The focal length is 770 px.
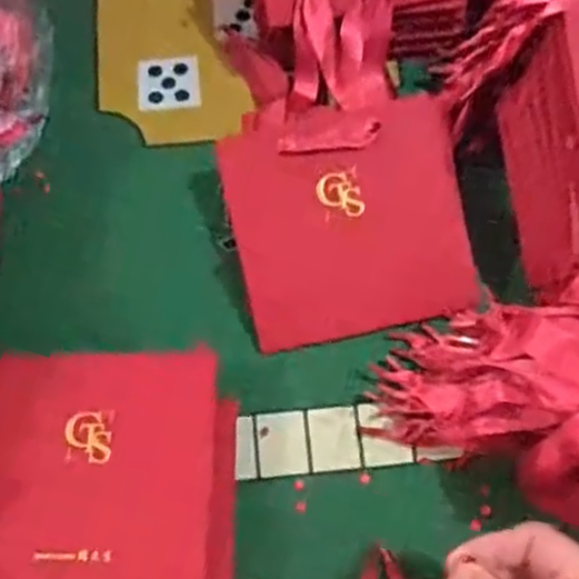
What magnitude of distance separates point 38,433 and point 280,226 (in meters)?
0.19

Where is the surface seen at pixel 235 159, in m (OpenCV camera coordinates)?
(-0.033, -0.079, 0.500)

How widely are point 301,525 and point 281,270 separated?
0.16 metres

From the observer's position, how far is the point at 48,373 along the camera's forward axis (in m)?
0.45

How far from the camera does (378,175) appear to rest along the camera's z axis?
1.637ft

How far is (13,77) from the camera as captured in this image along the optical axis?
21.24 inches

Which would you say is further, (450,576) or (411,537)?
(411,537)

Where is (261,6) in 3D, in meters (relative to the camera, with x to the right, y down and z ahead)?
(-0.017, -0.182, 0.532)

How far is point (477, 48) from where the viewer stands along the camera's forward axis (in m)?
0.53

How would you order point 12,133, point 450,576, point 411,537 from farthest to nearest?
point 12,133 > point 411,537 > point 450,576

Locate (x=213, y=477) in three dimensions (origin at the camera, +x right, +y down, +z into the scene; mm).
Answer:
(-42, 106, 423)

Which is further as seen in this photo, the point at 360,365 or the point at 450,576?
the point at 360,365

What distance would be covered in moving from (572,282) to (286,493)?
0.671ft

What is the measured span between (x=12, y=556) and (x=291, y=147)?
29.3 cm

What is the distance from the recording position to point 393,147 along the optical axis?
1.649ft

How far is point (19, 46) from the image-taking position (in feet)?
1.76

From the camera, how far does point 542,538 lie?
0.33 metres

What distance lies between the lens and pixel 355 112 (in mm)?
508

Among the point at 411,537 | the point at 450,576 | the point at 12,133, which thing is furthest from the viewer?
the point at 12,133

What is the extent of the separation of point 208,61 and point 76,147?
11.4 cm

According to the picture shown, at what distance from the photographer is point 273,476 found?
0.44 metres

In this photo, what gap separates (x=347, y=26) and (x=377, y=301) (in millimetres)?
182
